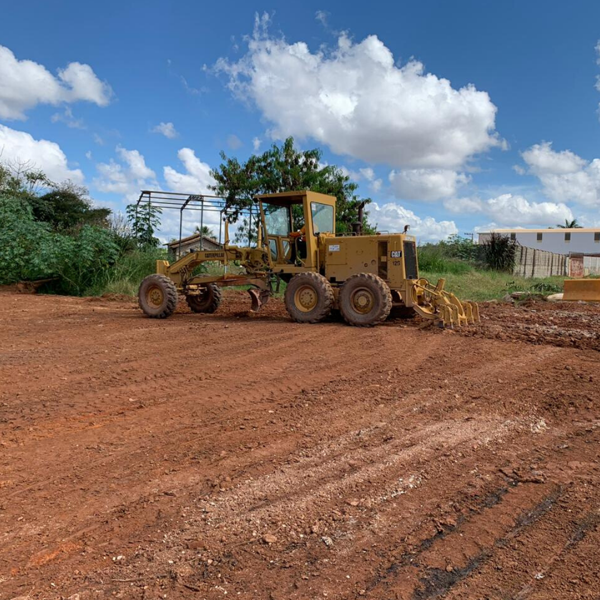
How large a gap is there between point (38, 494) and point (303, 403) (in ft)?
8.50

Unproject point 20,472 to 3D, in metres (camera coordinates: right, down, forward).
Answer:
(-1.89, 1.17, 3.67)

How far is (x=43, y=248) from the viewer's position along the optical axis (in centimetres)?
1769

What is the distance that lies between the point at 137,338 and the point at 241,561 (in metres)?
6.78

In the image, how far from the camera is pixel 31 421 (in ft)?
15.1

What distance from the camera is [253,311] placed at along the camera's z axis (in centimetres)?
1248

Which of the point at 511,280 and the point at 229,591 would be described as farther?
the point at 511,280

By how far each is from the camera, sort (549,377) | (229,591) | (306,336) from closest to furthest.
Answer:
(229,591), (549,377), (306,336)

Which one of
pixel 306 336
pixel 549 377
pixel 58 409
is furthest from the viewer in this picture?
pixel 306 336

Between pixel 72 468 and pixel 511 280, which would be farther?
pixel 511 280

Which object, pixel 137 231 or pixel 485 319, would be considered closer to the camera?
pixel 485 319

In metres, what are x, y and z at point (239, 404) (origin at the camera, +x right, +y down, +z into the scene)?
(-0.59, 1.02, 5.31)

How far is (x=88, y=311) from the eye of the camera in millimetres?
13362

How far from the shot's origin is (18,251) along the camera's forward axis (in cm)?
1804

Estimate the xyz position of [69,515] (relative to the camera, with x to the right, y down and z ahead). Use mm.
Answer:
(-1335, 1248, 3146)

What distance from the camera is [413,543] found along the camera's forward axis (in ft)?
9.54

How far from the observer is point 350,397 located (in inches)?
221

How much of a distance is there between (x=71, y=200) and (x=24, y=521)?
30.6 metres

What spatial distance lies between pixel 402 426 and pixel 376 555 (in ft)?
6.59

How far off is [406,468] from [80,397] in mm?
3286

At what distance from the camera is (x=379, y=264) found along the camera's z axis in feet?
35.1

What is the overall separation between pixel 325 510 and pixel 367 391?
2.68 metres

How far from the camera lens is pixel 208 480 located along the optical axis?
3612mm
